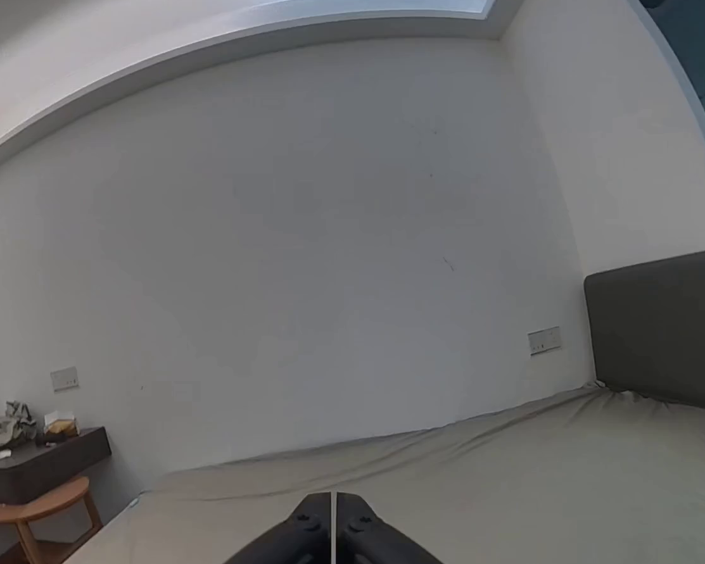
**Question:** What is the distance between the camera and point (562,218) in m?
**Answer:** 1.54 m.

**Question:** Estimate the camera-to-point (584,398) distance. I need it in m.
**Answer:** 1.27 m.

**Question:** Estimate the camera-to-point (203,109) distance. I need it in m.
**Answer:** 1.51 m.

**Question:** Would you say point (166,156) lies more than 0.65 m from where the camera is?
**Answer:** Yes.

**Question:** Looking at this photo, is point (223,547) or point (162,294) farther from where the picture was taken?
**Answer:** Point (162,294).

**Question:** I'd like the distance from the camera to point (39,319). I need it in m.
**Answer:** 1.32 m.

